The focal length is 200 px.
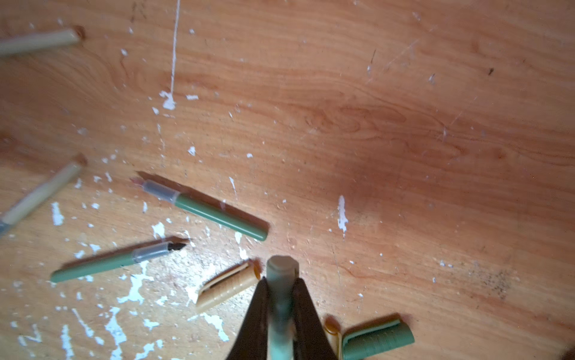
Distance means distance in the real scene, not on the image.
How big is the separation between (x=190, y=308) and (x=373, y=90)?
23.8 centimetres

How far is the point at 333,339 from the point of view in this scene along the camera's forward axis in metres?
0.165

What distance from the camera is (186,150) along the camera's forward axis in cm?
17.7

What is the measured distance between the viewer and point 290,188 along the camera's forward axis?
0.173 metres

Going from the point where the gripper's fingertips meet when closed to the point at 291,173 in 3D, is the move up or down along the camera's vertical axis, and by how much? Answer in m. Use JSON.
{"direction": "up", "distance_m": 0.051}

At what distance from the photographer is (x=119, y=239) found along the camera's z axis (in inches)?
7.12

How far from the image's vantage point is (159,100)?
0.580ft

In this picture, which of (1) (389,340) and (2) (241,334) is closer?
(2) (241,334)

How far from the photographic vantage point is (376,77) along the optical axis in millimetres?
168

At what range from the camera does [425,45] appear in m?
0.166

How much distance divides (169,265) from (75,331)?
108 millimetres

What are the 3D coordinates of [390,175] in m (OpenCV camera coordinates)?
(0.091, 0.001, 0.169)

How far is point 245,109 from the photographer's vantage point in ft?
0.569

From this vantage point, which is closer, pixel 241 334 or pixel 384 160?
pixel 241 334

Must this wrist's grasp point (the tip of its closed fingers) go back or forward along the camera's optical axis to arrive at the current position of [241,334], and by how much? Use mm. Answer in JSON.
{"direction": "back", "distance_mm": 31}

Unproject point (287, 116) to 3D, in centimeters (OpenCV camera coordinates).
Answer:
(0.5, -4.6, 17.2)

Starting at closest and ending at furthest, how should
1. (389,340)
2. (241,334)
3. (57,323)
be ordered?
1. (241,334)
2. (389,340)
3. (57,323)

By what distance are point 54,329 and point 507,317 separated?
397 millimetres

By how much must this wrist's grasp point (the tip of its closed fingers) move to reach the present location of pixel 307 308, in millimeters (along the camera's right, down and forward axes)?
(10, -5, -21)

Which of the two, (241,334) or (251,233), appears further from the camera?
(251,233)

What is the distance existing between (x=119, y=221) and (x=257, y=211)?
12.5 centimetres

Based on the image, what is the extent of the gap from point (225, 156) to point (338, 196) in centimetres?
10.3

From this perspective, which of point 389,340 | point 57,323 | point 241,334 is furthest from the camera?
point 57,323

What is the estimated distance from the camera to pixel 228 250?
0.579 feet

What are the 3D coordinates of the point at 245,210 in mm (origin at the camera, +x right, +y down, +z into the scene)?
(-31, 29, 175)

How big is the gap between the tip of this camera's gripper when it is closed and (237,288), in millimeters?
88

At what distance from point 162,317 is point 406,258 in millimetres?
218
